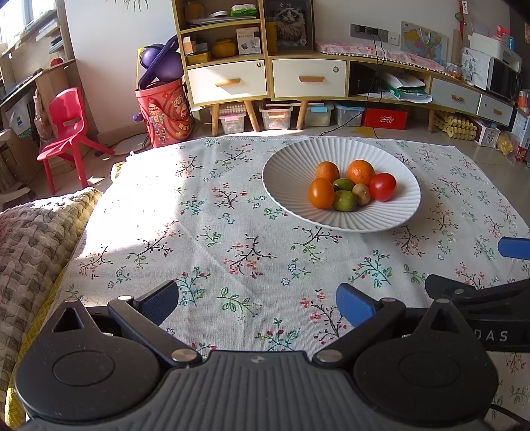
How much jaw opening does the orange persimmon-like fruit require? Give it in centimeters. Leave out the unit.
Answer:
3.3
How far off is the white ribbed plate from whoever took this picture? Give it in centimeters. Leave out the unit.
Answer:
35.2
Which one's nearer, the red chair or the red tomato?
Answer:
red tomato
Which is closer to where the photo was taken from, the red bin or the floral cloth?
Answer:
floral cloth
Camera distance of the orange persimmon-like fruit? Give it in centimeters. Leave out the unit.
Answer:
28.4
